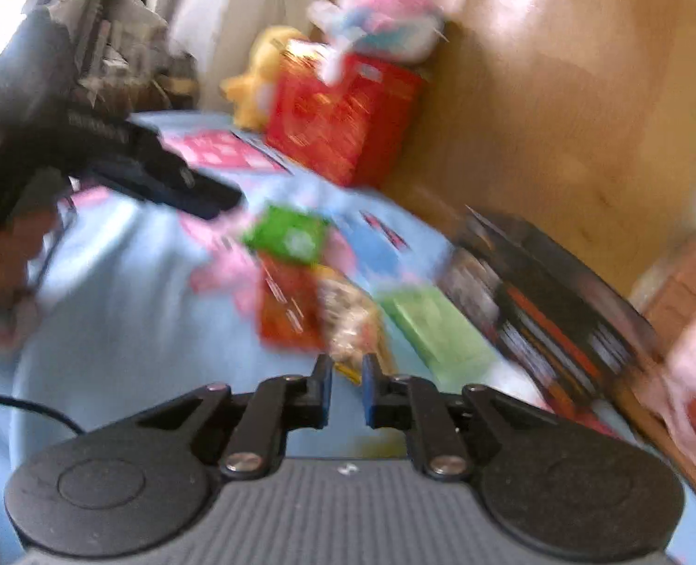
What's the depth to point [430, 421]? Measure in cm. Roughly 7.3 centimetres from the viewpoint.
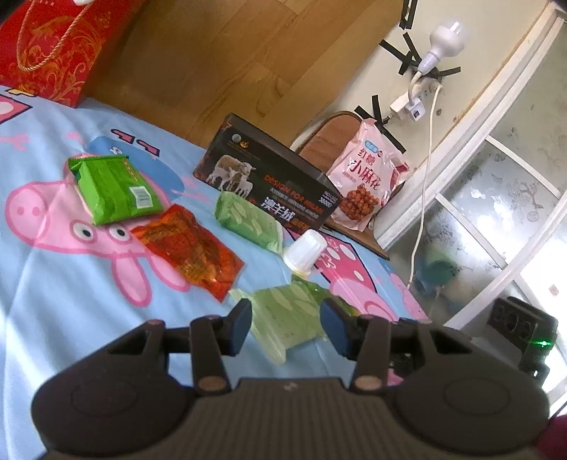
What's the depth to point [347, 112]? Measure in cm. Roughly 51.7 centimetres from the viewpoint.
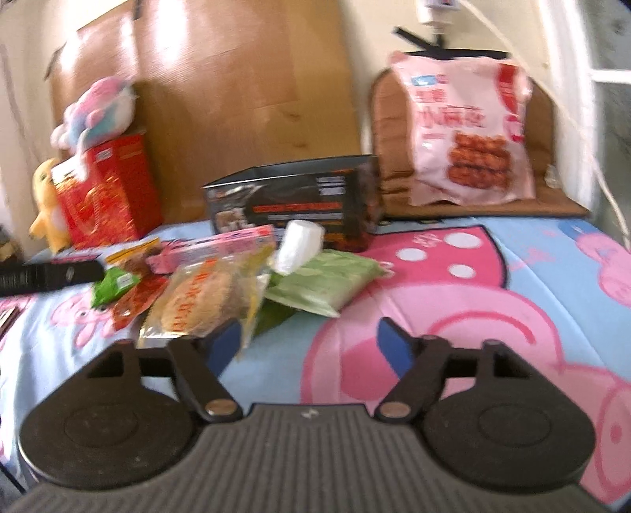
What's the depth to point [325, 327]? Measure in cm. Roughly 19.6 centimetres from the viewpoint.
